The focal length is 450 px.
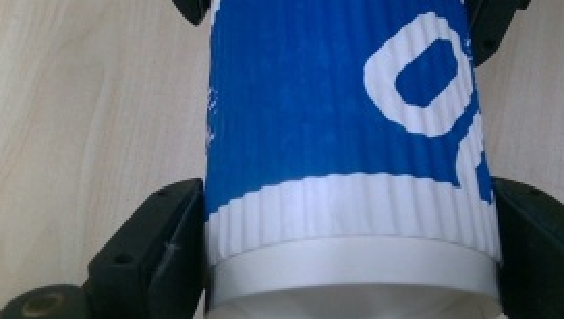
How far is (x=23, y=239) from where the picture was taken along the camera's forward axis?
195 mm

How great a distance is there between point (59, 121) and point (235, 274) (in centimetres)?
16.6

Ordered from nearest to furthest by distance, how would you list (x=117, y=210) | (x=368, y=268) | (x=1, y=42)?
(x=368, y=268) < (x=117, y=210) < (x=1, y=42)

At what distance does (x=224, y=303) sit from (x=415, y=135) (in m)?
0.04

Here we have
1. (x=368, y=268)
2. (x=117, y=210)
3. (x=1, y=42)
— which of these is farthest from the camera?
(x=1, y=42)

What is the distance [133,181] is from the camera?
196 mm

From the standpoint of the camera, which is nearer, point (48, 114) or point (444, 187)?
point (444, 187)

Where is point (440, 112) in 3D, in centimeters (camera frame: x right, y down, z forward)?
(2.6, -0.8, 7.4)

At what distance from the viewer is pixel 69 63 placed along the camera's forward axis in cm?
21.1

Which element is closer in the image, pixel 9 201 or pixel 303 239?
pixel 303 239

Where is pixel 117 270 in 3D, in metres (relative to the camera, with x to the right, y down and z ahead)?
(-0.023, 0.016, 0.064)

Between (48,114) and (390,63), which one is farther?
(48,114)

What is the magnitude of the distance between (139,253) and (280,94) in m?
0.03

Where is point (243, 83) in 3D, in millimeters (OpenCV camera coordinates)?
(-7, -13, 79)

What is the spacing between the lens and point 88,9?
217mm

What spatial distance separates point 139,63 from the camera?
0.681ft

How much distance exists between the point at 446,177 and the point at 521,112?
13.7 cm

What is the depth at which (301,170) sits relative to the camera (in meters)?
0.07

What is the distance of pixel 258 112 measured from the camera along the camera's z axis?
76mm

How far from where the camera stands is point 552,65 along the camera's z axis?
18.7 centimetres

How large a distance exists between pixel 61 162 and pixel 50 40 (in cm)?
5.9

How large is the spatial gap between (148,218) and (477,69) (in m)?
0.16

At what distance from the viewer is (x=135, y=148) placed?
0.20 m
